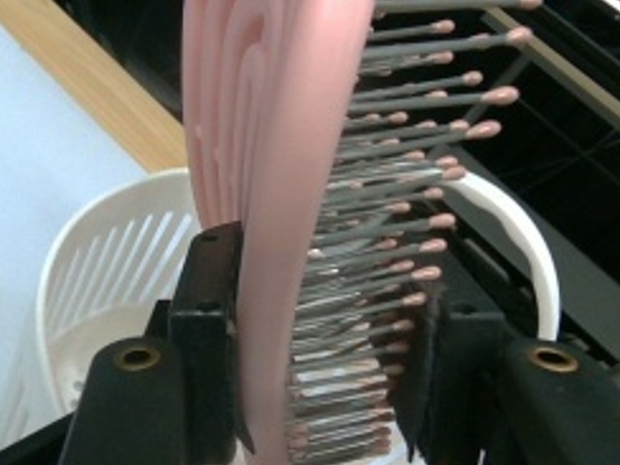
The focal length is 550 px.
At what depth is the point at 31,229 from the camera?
25.5cm

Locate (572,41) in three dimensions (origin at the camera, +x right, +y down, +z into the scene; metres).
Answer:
(0.397, -0.290, 0.884)

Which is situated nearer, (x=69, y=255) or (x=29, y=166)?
(x=69, y=255)

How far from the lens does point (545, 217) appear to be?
1.58 meters

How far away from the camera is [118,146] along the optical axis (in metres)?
0.34

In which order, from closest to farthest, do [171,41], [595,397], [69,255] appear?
[595,397] → [69,255] → [171,41]

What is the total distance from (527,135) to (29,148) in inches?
57.42

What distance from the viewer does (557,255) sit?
1591mm

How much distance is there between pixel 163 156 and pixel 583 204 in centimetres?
139.9

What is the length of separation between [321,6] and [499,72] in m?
1.57

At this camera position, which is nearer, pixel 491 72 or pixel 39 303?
pixel 39 303

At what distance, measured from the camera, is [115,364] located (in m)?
0.07

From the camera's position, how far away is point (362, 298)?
84mm

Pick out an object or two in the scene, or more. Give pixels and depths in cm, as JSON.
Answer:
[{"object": "hairbrush", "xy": [278, 191], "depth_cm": 6.0}, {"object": "white slatted plastic basket", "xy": [100, 268], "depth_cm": 17.5}]

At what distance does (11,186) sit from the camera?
266 millimetres

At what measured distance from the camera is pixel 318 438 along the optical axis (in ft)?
0.29

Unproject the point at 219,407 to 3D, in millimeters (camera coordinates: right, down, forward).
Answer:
(-13, 24, 75)
